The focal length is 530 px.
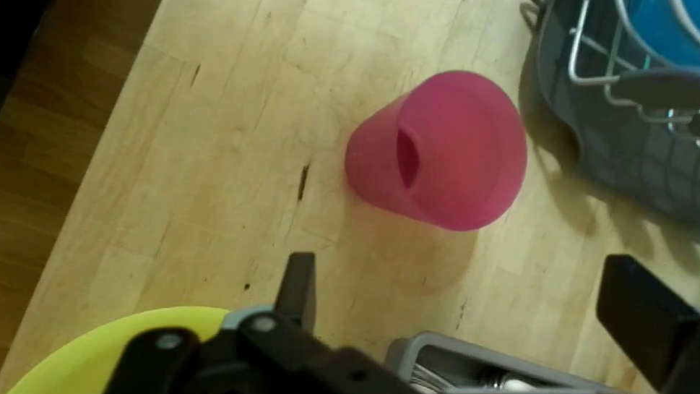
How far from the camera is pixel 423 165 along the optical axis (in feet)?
1.11

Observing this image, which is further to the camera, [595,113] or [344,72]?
[595,113]

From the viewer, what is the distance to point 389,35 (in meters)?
0.33

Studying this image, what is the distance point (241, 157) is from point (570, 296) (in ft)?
0.86

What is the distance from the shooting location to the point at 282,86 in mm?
305

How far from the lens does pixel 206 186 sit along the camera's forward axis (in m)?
0.29

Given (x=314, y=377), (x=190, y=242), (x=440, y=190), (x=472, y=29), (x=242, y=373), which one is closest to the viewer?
(x=314, y=377)

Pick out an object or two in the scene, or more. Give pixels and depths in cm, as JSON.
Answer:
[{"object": "rack", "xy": [675, 90], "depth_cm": 26.3}, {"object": "cup", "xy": [436, 151], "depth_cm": 32.8}]

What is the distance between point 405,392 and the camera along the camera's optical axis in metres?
0.09

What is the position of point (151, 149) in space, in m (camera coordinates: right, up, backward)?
(-0.103, 0.025, -0.277)

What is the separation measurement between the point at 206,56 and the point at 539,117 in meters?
0.23

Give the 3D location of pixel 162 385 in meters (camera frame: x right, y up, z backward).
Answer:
(-0.033, -0.033, -0.093)

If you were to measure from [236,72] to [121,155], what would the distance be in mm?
75

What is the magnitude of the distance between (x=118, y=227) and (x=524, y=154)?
0.21m

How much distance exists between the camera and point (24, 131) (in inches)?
41.26

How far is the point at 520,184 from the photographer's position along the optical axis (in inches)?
10.49

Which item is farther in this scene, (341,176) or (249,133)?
(341,176)

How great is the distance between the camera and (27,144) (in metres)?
1.05
